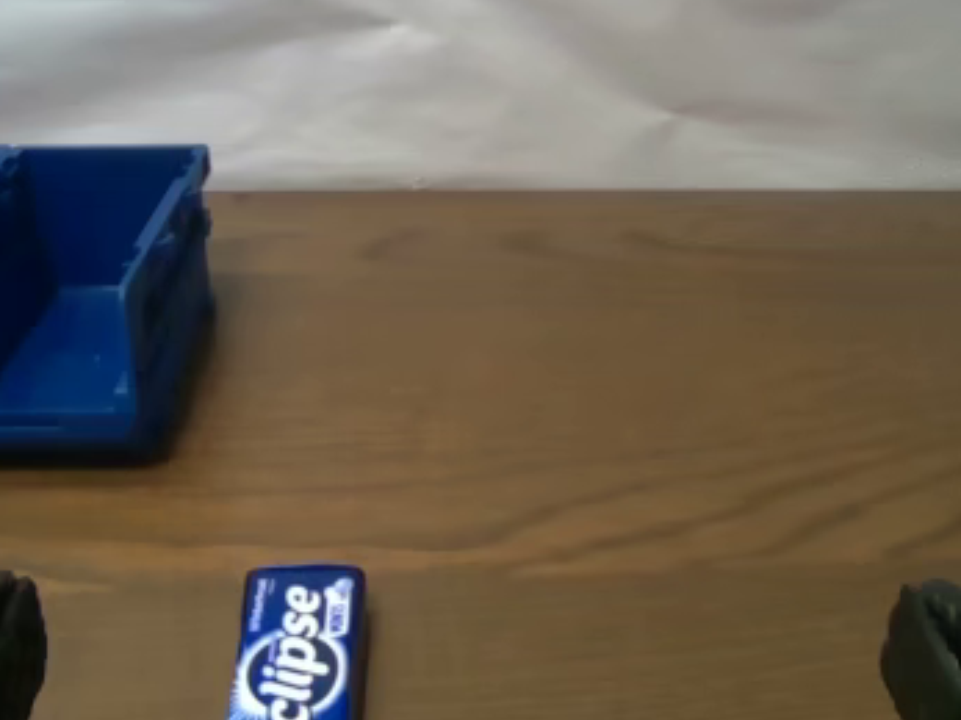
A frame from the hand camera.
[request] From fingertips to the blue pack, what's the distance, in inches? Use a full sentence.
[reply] The Euclidean distance from the gripper fingertips to the blue pack is 7.2 inches.
